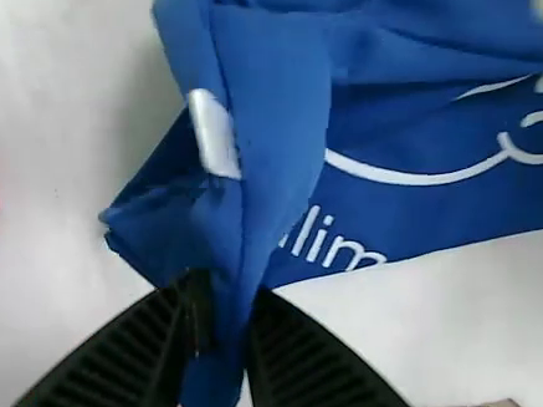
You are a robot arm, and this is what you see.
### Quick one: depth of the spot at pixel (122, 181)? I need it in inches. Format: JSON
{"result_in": 8}

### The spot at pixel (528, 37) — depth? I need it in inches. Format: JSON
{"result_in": 7}

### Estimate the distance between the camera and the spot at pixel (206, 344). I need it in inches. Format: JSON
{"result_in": 5}

